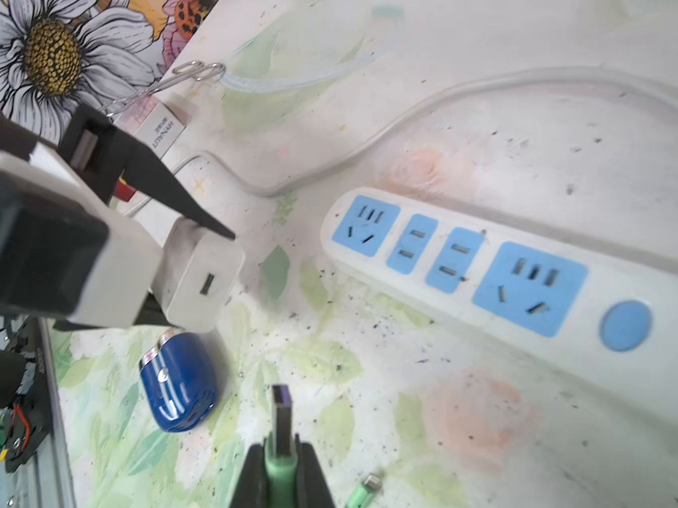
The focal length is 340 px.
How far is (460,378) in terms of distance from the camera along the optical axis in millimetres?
193

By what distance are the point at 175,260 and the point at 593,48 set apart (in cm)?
28.8

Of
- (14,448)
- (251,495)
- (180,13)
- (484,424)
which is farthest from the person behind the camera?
(180,13)

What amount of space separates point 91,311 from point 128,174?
78 millimetres

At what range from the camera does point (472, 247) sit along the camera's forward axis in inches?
7.56

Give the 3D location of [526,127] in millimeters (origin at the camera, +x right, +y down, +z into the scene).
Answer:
(116, -74, 241)

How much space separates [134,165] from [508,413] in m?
0.215

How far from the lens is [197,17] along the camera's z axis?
61.7 centimetres

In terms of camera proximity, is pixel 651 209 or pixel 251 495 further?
pixel 651 209

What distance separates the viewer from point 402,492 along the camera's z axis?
180mm

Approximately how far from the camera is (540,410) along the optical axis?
0.175 metres

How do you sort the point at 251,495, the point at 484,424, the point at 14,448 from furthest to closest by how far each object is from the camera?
the point at 14,448 > the point at 484,424 > the point at 251,495

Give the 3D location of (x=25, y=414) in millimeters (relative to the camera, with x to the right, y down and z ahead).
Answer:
(-358, 172, 329)

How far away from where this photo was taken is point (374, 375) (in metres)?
0.211

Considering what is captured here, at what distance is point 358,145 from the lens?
0.300 metres

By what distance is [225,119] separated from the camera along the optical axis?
42.0cm

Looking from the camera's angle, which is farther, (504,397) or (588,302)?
(504,397)

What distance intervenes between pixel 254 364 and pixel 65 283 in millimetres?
171

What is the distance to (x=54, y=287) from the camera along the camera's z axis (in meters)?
0.091

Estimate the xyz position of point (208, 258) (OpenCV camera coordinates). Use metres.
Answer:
(-0.078, 0.003, 0.193)

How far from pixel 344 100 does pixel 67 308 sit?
11.67 inches

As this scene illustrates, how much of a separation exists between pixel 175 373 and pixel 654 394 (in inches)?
9.90

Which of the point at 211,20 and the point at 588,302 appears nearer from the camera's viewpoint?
the point at 588,302
